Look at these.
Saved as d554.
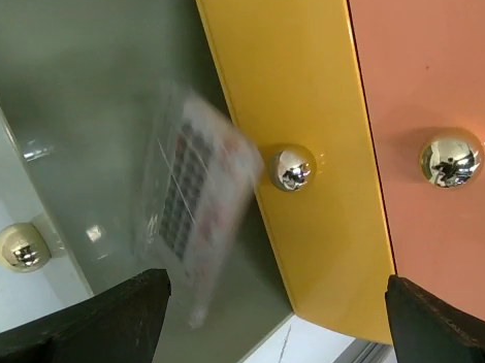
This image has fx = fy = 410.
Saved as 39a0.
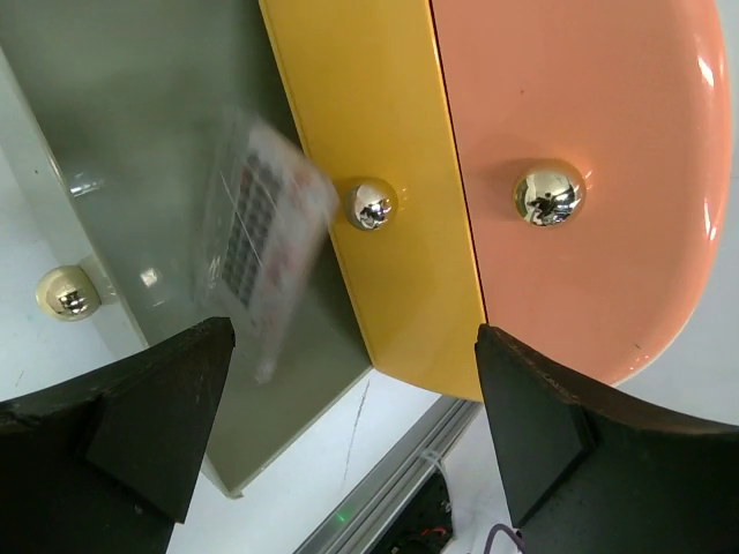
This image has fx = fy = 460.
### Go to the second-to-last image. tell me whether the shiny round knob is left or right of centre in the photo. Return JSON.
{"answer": "left"}

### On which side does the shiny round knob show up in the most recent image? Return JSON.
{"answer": "left"}

